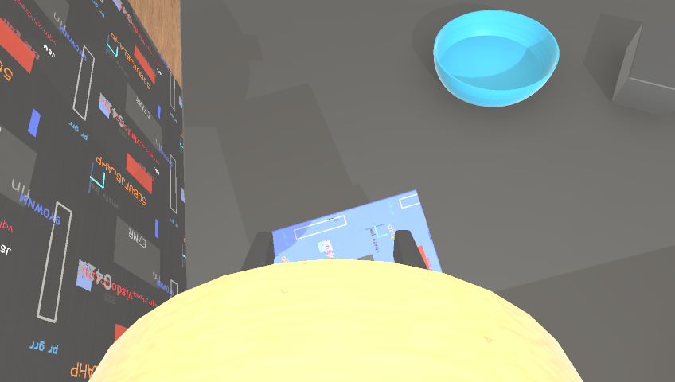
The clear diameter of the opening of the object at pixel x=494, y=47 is 10.3 centimetres.
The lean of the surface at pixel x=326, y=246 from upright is 65 degrees.
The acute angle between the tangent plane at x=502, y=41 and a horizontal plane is 1 degree.
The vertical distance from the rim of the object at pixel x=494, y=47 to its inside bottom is 2.3 centimetres.
